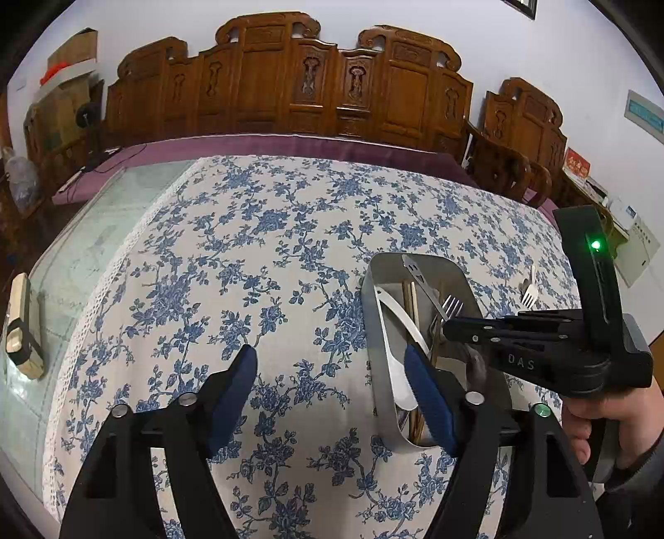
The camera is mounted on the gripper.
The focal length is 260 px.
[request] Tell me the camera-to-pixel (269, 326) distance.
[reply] 26.7 cm, roughly.
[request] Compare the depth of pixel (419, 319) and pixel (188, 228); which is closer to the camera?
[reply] I'd say pixel (419, 319).
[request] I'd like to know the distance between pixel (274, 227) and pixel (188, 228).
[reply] Looks like 14.5 cm.
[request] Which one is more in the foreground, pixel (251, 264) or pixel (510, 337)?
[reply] That's pixel (510, 337).
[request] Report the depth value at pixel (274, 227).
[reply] Somewhere near 37.7 cm.
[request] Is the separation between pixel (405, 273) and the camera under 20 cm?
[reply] No
